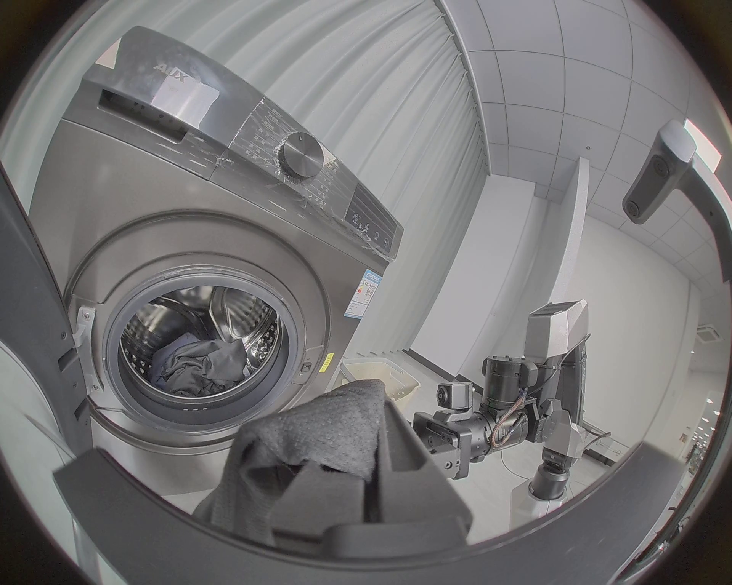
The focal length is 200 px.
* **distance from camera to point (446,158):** 145.4 cm
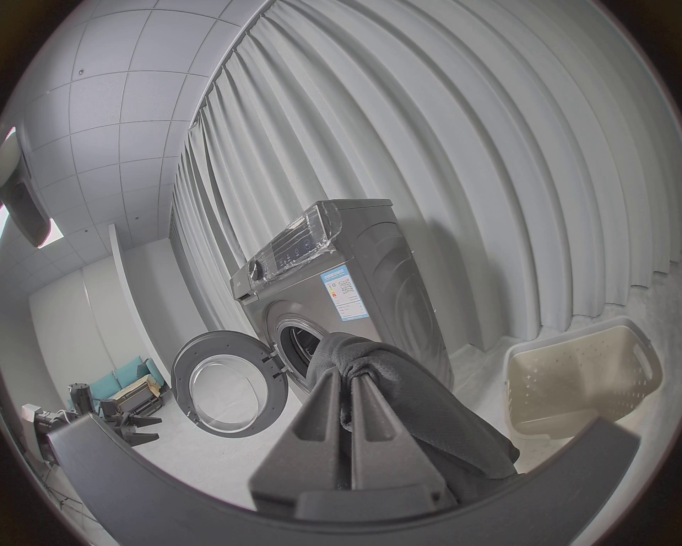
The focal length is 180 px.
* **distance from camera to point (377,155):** 75.0 cm
